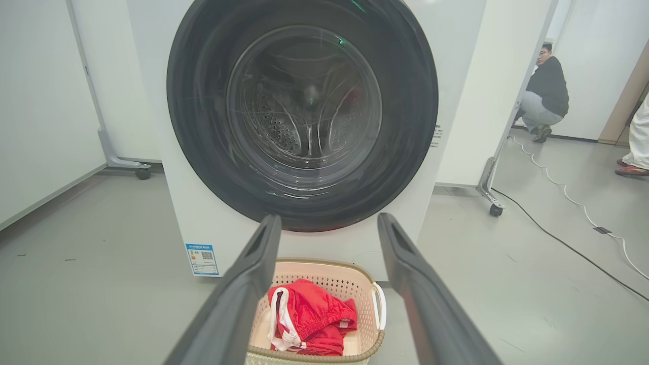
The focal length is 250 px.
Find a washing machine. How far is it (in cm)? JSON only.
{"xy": [280, 90], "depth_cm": 48.2}
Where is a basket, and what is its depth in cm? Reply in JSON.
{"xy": [343, 279], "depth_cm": 55.9}
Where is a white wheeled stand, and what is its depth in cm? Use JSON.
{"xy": [115, 162], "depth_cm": 102.3}
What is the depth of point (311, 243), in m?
0.59
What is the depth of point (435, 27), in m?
0.40
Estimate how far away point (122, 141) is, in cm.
100.2
